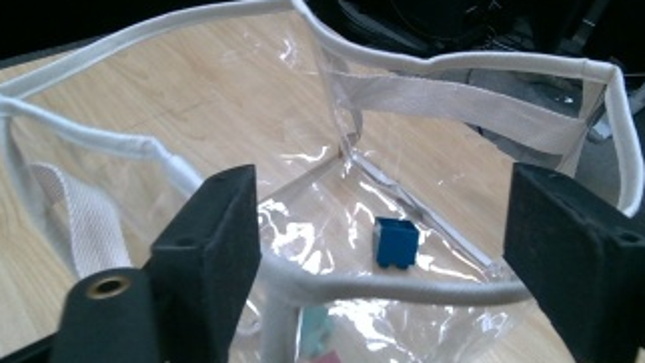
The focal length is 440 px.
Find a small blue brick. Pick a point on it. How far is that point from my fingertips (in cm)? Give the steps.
Where the fingertips would meet: pixel (380, 187), depth ≈ 11.2 cm
Small blue brick: pixel (395, 231), depth ≈ 34.1 cm
Ahead = object depth - fingertip depth = 34.1 - 11.2 = 22.9 cm
Right of the fingertips ≈ 3.0 cm
Down from the fingertips ≈ 4.8 cm
Straight-line distance = √(ahead² + right² + down²) = √(22.9² + 3.0² + 4.8²) = 23.6 cm
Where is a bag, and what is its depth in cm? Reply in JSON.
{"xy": [241, 87], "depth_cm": 47.9}
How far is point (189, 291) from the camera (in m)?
0.068
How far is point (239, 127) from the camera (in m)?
0.437
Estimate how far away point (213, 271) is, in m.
0.070
